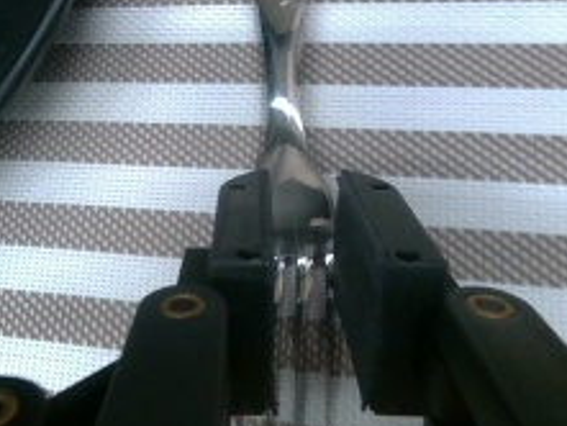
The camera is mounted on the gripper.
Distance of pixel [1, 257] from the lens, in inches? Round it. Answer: Estimated at 5 in.
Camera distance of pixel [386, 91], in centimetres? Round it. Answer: About 14 cm from the camera.
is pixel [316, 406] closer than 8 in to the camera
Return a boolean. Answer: True
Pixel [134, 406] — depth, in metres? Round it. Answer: 0.05 m, roughly.
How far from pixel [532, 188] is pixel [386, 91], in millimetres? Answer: Somewhere around 40 mm.
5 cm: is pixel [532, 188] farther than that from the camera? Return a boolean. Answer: True
